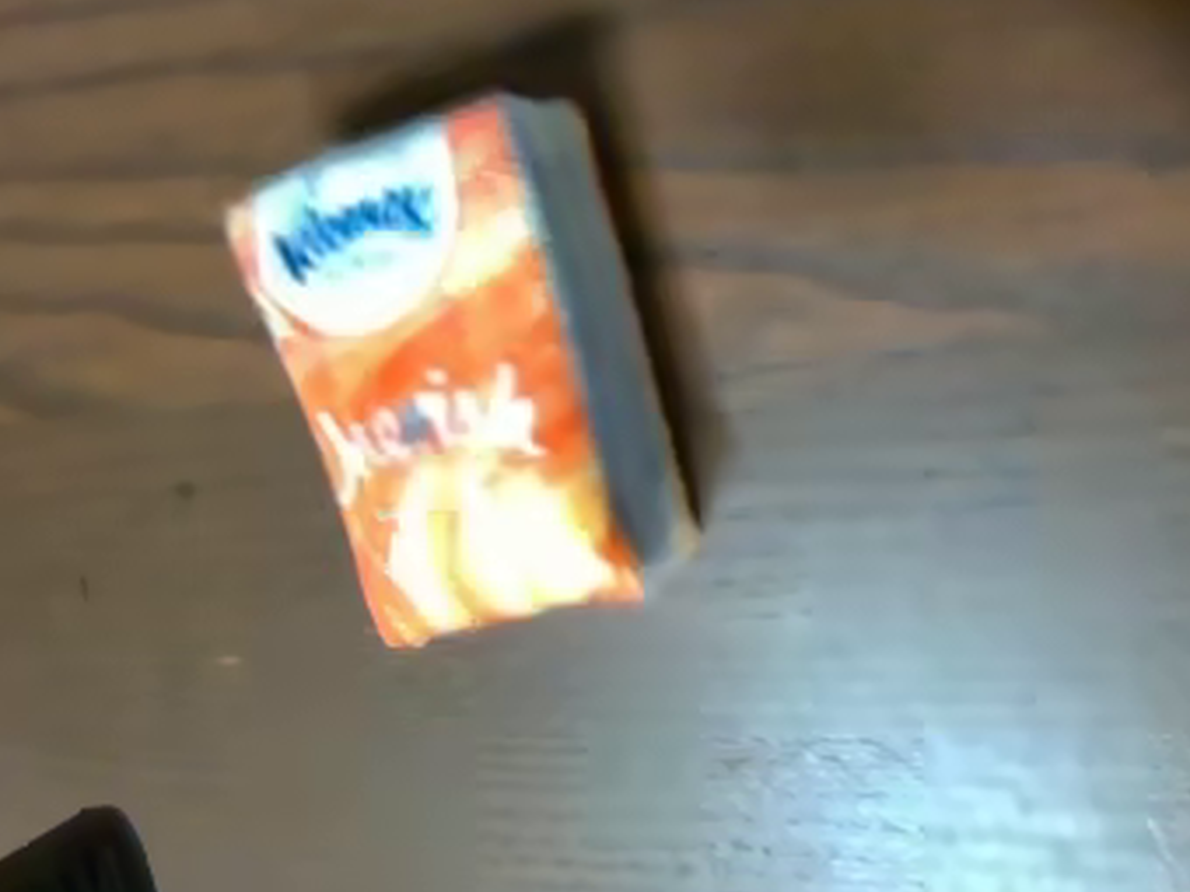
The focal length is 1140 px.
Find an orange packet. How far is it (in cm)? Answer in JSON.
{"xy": [425, 246], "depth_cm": 15.8}
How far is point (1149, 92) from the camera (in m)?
0.153
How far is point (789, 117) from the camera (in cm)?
16.9
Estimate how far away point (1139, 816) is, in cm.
17.7
